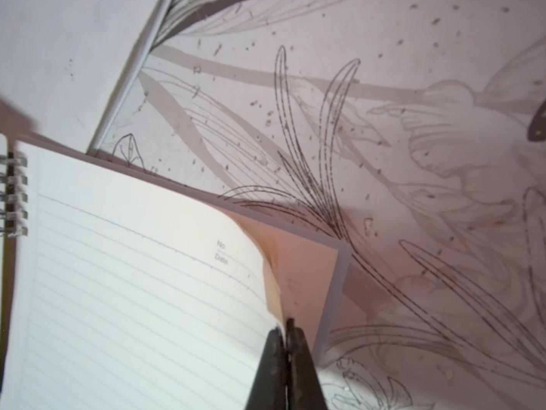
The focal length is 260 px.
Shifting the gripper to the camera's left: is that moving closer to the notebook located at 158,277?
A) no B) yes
B
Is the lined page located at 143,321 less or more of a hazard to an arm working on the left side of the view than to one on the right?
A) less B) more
B
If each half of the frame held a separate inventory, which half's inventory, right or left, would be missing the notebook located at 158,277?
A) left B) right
B
